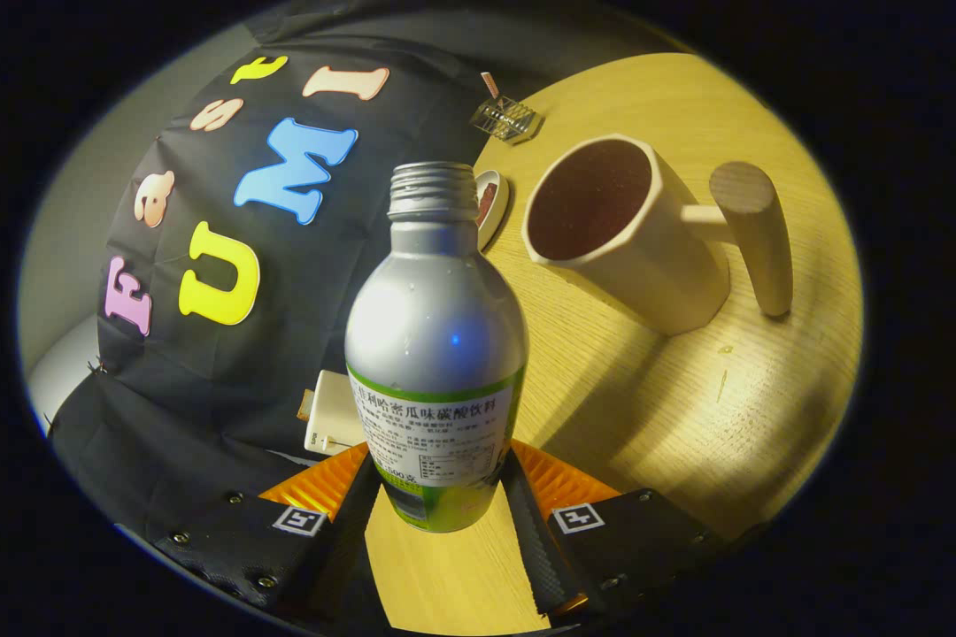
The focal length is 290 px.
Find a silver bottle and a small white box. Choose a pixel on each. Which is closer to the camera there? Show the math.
Silver bottle: pixel (437, 327), depth: about 7.6 cm
Small white box: pixel (328, 416), depth: about 44.9 cm
Comparison: 7.6 < 44.9
Closer to the camera: silver bottle
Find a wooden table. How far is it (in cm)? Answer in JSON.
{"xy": [663, 407], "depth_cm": 14.0}
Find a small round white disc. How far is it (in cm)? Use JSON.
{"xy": [493, 208], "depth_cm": 39.8}
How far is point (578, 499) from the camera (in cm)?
8.1
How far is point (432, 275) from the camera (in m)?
0.08
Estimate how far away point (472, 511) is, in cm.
12.0
